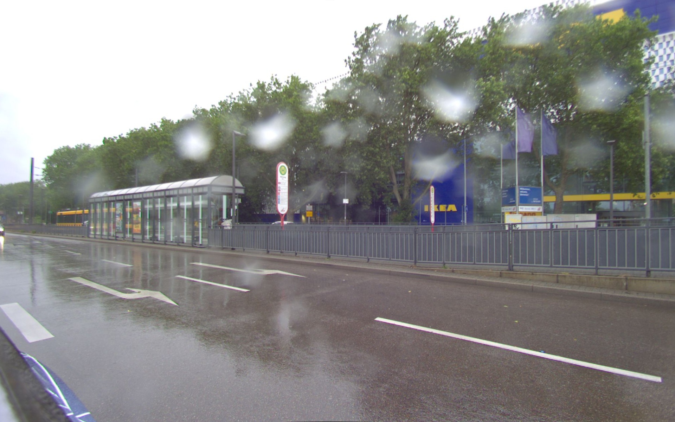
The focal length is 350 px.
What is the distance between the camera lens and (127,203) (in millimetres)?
20676

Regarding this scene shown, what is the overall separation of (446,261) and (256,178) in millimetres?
48212

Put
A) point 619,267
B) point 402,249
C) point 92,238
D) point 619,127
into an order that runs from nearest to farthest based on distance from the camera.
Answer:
point 619,267, point 402,249, point 92,238, point 619,127

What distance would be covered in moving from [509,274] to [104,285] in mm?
8625

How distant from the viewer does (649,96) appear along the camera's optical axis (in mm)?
5909

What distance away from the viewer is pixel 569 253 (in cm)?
657

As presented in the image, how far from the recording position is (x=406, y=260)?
8.71 meters

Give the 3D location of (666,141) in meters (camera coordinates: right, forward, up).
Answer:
(24.96, 26.22, 4.96)

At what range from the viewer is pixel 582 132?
101 feet

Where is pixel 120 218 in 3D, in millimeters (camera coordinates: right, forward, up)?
(-12909, 21372, -507)

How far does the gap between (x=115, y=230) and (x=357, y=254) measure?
61.6 feet

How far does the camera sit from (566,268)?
6.75 meters

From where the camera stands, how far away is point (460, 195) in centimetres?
5744

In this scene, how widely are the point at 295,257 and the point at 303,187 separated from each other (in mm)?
32653

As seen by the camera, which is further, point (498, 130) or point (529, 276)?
point (498, 130)

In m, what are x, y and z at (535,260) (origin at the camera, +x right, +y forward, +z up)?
(4.00, 6.90, -0.97)

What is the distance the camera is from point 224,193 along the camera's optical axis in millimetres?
15471

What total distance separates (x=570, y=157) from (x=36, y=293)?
126 ft

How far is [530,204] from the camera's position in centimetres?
2972

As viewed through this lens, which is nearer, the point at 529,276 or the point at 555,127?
the point at 529,276

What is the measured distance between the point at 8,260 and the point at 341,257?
13469 millimetres

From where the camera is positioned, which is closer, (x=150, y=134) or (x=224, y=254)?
(x=224, y=254)

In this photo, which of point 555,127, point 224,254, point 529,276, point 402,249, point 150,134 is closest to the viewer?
point 529,276
